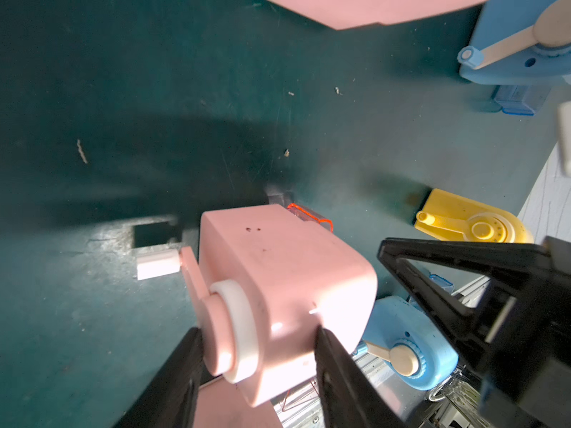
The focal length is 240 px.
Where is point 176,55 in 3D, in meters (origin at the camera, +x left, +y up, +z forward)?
(0.046, 0.063, 0.096)

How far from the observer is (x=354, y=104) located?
166 millimetres

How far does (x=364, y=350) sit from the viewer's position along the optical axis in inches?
12.14

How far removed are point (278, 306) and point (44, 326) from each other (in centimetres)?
11.6

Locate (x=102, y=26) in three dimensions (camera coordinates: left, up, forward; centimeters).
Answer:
(6.6, 6.4, 7.9)

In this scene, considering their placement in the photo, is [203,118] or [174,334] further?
[174,334]

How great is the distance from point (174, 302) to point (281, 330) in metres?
0.09

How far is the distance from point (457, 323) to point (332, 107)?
0.467 ft

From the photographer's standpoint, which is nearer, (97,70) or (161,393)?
(161,393)

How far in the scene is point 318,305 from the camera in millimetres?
89

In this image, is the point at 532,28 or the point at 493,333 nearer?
the point at 493,333

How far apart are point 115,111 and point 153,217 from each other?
4.8cm

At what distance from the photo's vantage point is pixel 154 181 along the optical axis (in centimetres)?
10.9

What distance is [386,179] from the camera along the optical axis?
0.22m

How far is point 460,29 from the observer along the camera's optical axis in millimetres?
201

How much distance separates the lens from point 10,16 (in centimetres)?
6.5

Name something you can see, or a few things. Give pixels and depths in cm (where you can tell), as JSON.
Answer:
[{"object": "tray", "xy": [309, 217]}, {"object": "pink pencil sharpener", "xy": [283, 266], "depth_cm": 9.3}]

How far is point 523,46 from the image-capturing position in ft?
0.60
